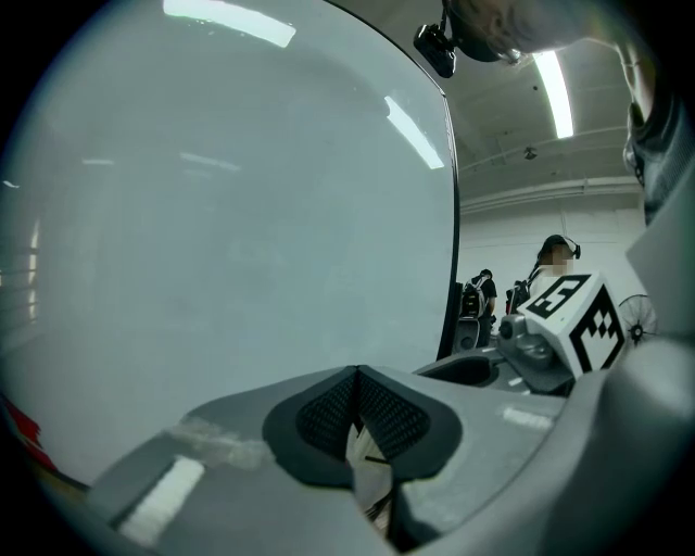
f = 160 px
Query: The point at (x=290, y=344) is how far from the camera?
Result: 0.121 m.
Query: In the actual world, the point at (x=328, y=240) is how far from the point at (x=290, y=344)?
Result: 0.091 m.
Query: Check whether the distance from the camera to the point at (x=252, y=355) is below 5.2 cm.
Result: No.
